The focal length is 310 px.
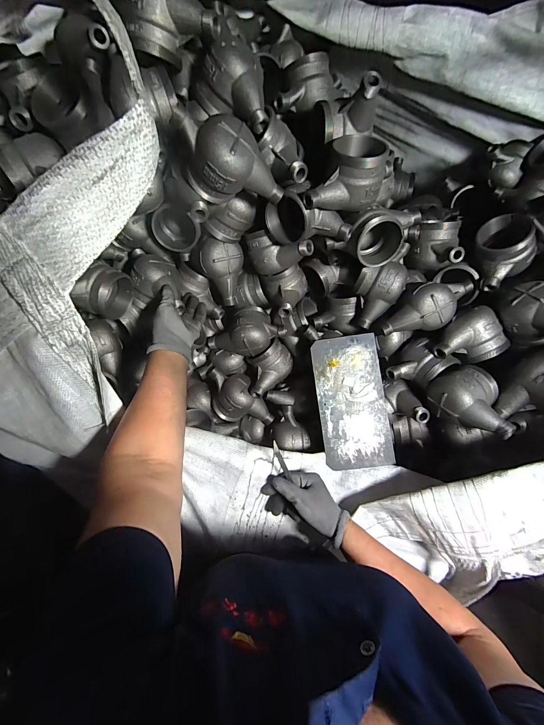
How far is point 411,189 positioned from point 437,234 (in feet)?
1.02

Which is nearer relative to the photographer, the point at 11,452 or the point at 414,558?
the point at 11,452

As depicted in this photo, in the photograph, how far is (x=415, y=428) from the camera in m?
0.61

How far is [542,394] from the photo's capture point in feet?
1.52

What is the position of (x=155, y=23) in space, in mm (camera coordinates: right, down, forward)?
(-147, -427, 390)

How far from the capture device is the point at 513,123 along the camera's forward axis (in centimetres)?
60.7

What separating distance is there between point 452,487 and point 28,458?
60.0 cm

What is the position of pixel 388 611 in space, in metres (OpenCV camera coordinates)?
(0.105, 0.225, 0.280)

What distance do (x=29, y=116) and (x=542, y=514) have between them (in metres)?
0.86

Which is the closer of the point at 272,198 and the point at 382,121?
the point at 272,198

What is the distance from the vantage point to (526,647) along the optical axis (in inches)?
40.10

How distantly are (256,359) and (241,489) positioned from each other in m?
0.25

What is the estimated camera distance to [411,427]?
2.006 feet

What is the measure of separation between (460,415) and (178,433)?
425mm

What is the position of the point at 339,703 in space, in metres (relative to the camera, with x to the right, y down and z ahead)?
(0.035, 0.179, 0.163)

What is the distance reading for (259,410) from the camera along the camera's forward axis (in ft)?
2.13

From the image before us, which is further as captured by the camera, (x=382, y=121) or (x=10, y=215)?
(x=382, y=121)

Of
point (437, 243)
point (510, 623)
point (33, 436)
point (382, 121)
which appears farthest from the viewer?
point (510, 623)

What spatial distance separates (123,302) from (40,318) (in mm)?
230

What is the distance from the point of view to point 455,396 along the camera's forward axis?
485mm

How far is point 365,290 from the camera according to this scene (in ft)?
1.85

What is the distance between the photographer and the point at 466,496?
0.43 metres

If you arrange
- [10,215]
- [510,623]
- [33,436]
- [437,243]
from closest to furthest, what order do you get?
[10,215], [33,436], [437,243], [510,623]
